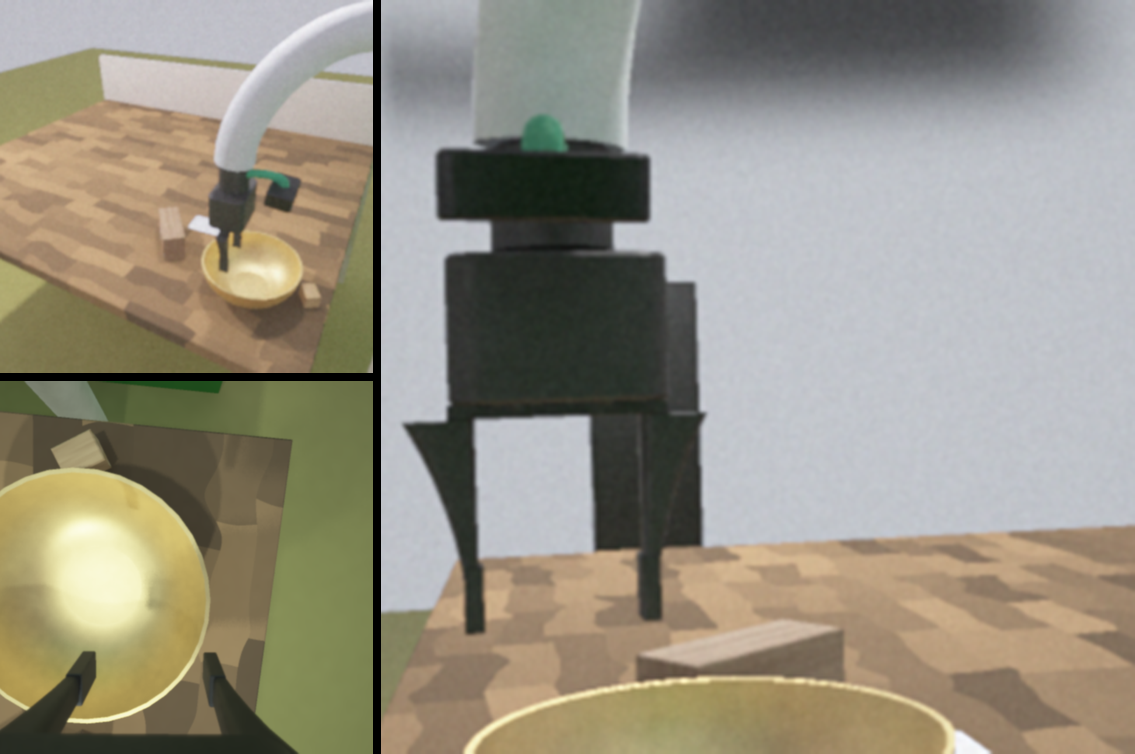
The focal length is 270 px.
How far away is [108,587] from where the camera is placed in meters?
0.253

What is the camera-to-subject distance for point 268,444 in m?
0.251

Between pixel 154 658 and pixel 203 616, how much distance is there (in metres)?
0.070

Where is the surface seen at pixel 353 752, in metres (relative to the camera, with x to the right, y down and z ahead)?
(0.621, 0.690, 1.041)

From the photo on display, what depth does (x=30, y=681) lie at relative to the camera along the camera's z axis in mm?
214

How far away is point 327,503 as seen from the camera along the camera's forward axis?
92.2 centimetres

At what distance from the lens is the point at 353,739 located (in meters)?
1.035

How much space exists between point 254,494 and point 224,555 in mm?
64

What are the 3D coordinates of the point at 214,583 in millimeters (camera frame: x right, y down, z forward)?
(27, 16, 264)

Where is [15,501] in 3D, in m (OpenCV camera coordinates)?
(-0.127, -0.049, 0.193)

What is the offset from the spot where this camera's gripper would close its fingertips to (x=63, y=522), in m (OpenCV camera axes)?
(-0.087, -0.096, 0.076)

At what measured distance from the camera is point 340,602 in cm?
96.7

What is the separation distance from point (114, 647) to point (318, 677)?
97.3cm

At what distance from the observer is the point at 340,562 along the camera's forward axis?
949 mm

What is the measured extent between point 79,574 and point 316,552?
2.885ft

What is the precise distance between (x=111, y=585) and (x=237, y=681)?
6.30 inches

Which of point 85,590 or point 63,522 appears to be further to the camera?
point 85,590

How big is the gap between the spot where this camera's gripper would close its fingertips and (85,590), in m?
0.128

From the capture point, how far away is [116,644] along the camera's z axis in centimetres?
25.4

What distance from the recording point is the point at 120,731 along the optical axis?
276 mm

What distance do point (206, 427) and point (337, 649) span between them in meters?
0.887
